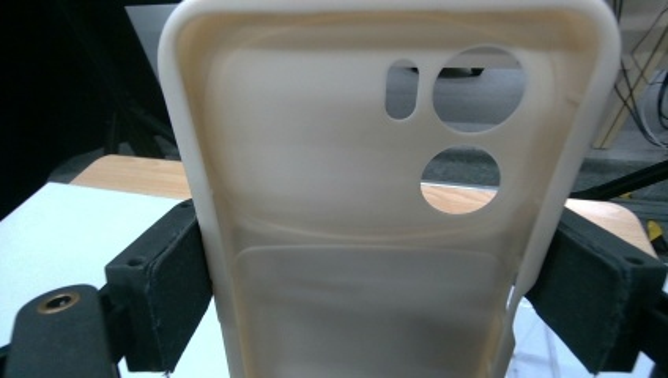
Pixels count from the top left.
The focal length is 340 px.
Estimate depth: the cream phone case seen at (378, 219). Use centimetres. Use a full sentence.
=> The cream phone case seen at (378, 219) is at a depth of 7.5 centimeters.
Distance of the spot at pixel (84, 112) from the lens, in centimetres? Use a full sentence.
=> Along the camera's viewing axis, the spot at pixel (84, 112) is 137.5 centimeters out.
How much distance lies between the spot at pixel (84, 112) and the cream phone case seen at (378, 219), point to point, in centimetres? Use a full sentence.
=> The spot at pixel (84, 112) and the cream phone case seen at (378, 219) sit about 168.1 centimeters from each other.
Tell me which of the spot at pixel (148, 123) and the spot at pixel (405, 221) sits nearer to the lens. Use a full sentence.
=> Depth-wise, of the spot at pixel (148, 123) and the spot at pixel (405, 221), the nearer is the spot at pixel (405, 221).
